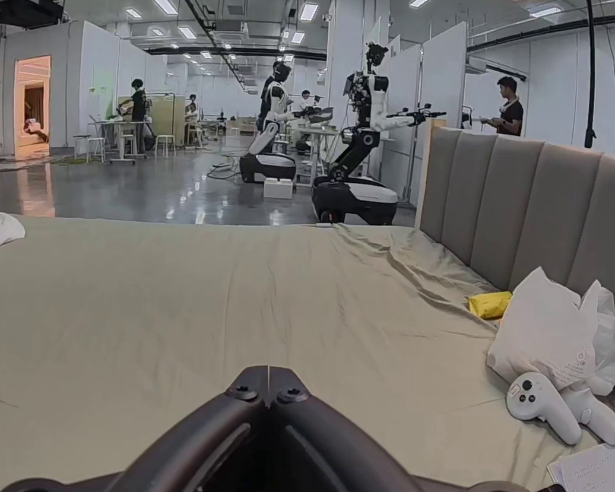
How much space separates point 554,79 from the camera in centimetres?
500.9

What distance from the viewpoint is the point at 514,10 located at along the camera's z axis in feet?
16.914

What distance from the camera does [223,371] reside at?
433 millimetres

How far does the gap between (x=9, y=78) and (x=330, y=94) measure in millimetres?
6692

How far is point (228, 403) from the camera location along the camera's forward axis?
0.083m

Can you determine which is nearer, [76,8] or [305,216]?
[305,216]

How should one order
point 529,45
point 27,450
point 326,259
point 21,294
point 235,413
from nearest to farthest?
point 235,413, point 27,450, point 21,294, point 326,259, point 529,45

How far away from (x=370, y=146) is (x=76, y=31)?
21.013 ft

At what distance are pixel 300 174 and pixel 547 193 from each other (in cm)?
382.9

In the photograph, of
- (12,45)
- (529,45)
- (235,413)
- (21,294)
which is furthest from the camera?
(529,45)

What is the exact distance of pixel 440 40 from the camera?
2.565 metres

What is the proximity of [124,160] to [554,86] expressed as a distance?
8276mm

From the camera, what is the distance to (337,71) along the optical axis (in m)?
5.376

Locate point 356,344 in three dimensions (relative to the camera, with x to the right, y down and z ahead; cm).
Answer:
(7.9, 15.7, 52.3)

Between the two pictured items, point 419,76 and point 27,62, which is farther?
point 27,62

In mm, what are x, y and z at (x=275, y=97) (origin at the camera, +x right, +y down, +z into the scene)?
(-361, -1789, 3796)

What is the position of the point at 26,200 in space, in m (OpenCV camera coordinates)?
(-3.097, -0.454, 2.834)

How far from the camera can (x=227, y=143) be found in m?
6.269

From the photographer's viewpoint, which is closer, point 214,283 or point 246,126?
point 214,283

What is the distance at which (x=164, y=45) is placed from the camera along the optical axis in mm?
5875

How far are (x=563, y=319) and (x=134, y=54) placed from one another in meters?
7.822

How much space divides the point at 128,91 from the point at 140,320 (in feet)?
23.569

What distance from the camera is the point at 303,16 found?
5.881 metres
